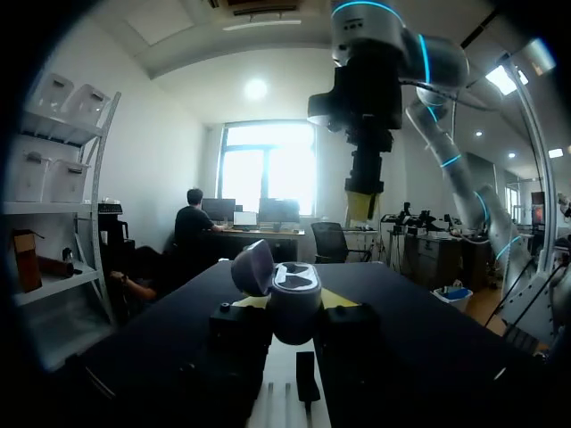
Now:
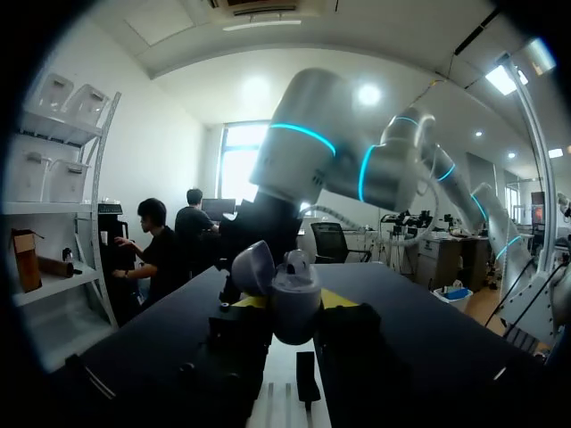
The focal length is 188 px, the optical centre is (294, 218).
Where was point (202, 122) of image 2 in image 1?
[203, 122]
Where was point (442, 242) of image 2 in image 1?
[442, 242]
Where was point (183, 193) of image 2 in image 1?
[183, 193]
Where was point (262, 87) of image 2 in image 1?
[262, 87]
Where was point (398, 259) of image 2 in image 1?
[398, 258]
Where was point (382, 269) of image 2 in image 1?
[382, 269]
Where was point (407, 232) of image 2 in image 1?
[407, 232]
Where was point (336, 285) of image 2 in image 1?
[336, 285]
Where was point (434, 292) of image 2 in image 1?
[434, 292]
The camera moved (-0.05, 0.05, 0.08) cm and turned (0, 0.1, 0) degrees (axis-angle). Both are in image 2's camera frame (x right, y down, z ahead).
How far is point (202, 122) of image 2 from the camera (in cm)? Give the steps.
Same point in image 1: (203, 122)
Lens distortion: too large to triangulate
Depth by eye ≈ 278.8 cm
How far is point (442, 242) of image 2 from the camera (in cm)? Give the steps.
Same point in image 1: (442, 242)
Lens distortion: too large to triangulate
Depth by eye ≈ 134.2 cm
